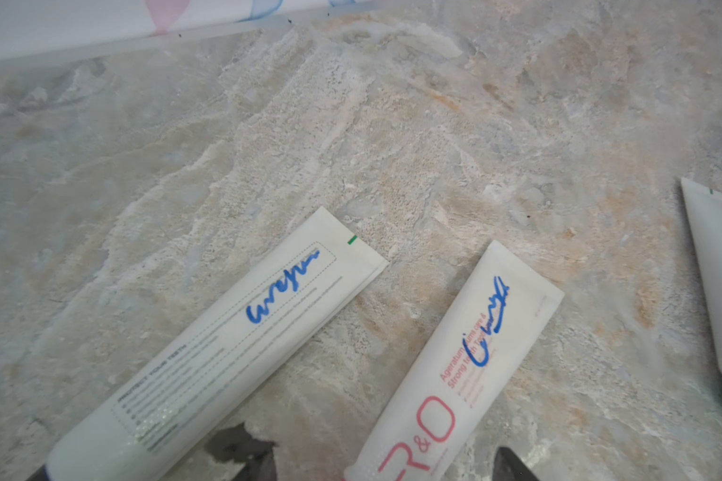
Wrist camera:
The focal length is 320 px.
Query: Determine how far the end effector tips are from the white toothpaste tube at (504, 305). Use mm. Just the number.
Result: 97
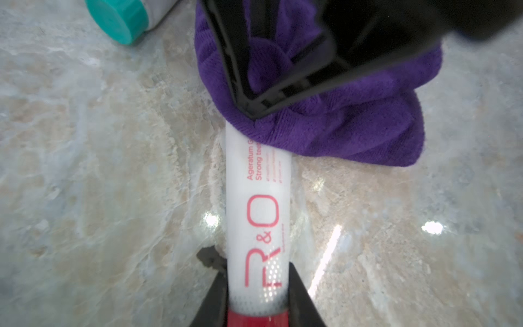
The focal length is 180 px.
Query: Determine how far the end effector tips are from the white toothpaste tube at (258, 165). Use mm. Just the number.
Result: 50
